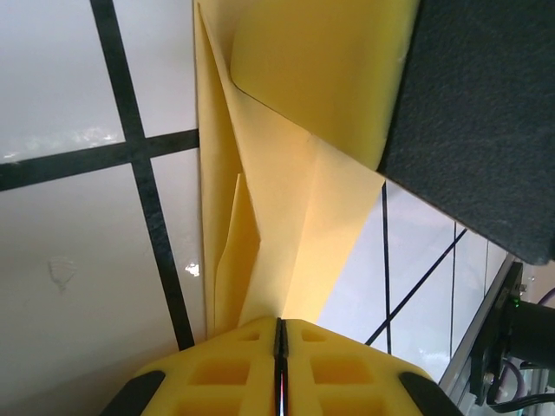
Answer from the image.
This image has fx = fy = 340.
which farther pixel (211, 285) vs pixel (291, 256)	pixel (291, 256)
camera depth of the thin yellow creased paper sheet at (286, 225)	3.9 in
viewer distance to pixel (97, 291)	2.5 in
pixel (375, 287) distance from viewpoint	5.9 in
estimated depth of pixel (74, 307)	2.4 in
